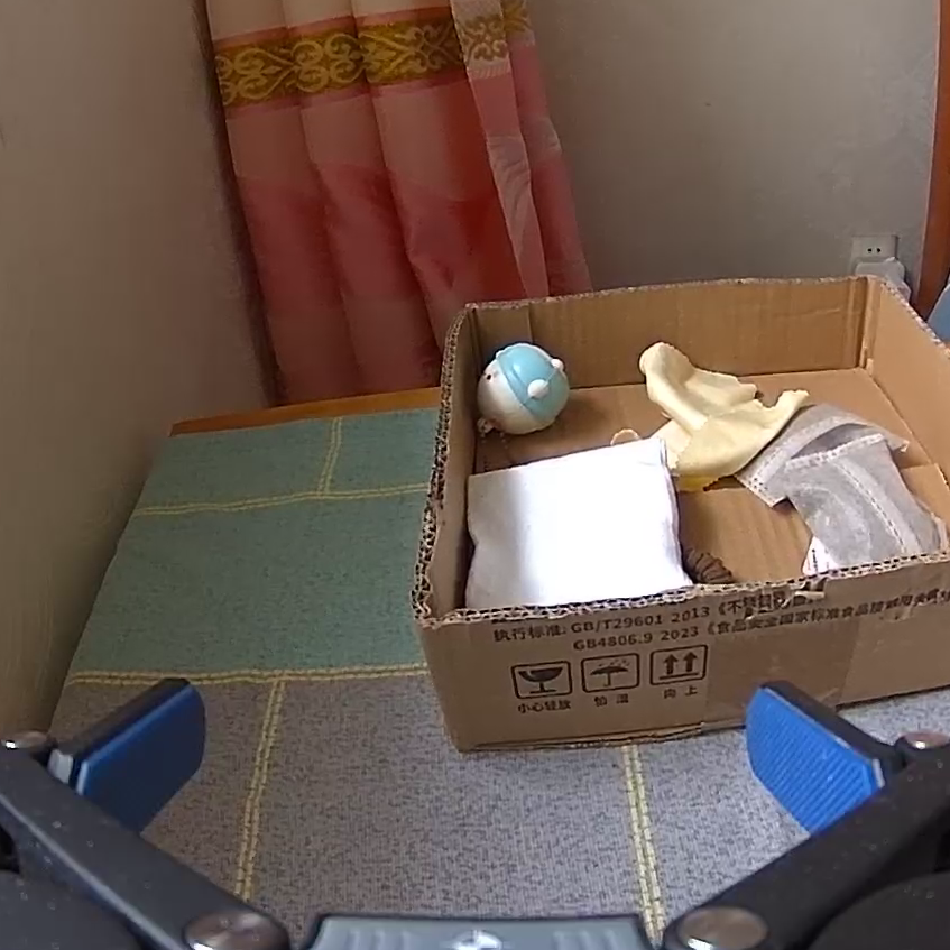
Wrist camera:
**Question:** Does the small blue-and-white round toy measure narrower than 2 cm?
**Answer:** nope

**Question:** To get to the pale yellow cloth at pixel x=719, y=422, does the cardboard box at pixel x=663, y=665 need to travel up or down in the frame?
**Answer:** up

**Question:** Is the small blue-and-white round toy to the left or right of the pale yellow cloth at pixel x=719, y=422 in the image?
**Answer:** left

